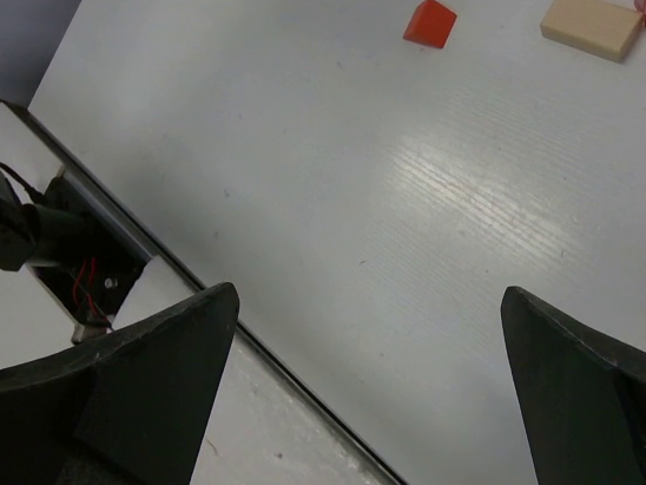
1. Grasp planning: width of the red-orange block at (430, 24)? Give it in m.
0.032
